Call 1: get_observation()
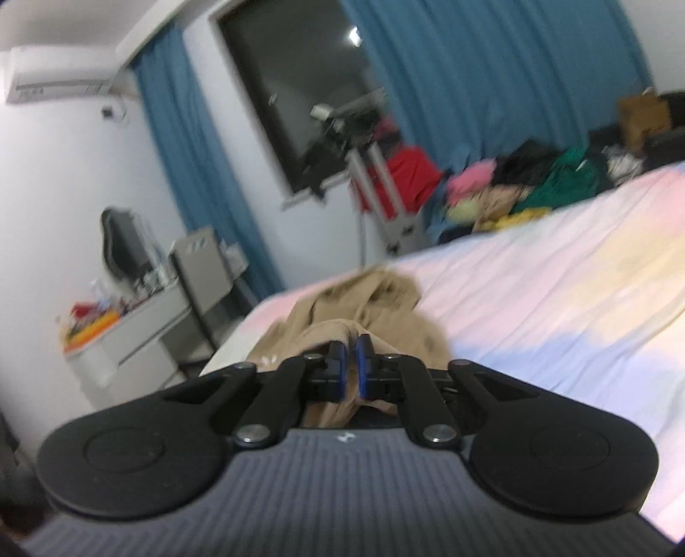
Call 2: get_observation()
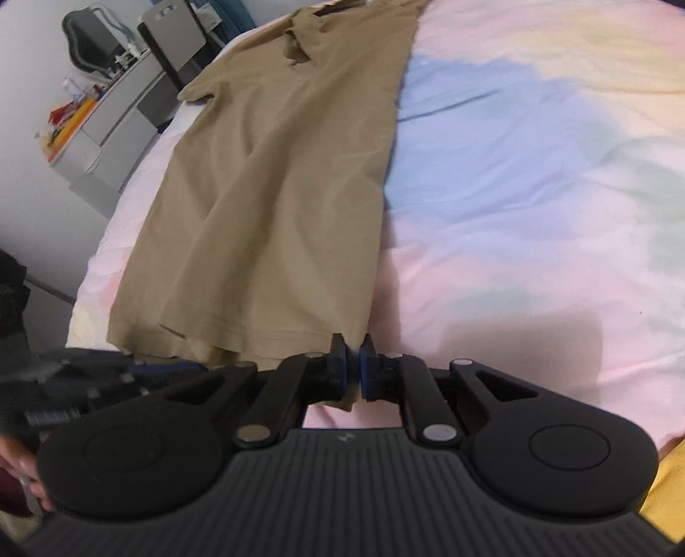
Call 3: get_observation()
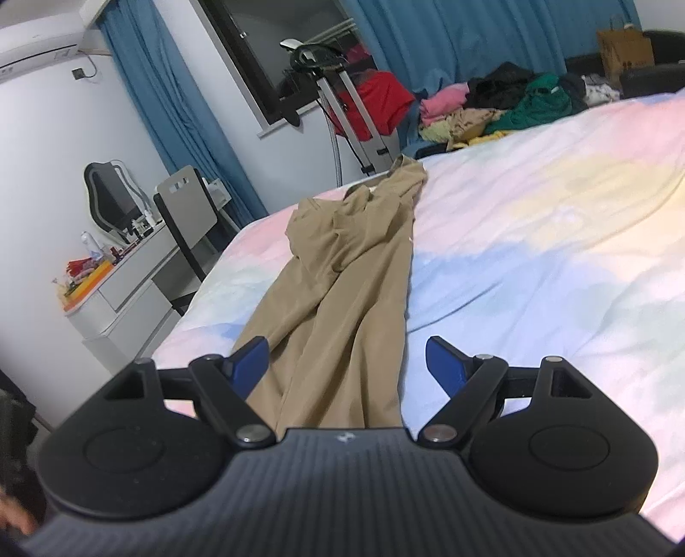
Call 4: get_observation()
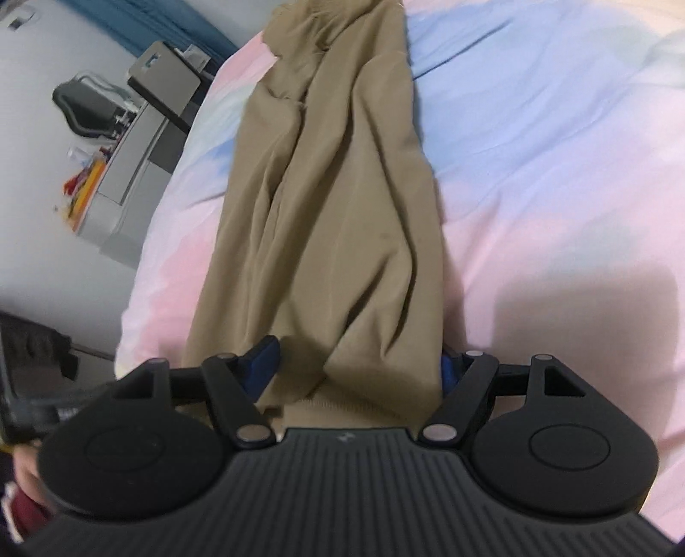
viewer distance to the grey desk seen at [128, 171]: 1.06 m
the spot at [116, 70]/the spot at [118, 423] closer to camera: The spot at [118, 423]
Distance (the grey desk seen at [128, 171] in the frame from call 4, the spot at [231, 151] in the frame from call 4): 1.04 m
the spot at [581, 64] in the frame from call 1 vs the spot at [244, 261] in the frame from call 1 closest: The spot at [581, 64] in the frame from call 1
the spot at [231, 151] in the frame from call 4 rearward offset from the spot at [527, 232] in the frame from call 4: 0.25 m
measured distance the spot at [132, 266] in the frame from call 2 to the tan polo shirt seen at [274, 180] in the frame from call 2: 0.22 m
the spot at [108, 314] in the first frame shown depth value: 1.05 m
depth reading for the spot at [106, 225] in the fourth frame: 0.98 m
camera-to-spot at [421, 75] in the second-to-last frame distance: 1.33 m
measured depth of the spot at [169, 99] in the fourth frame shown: 1.12 m
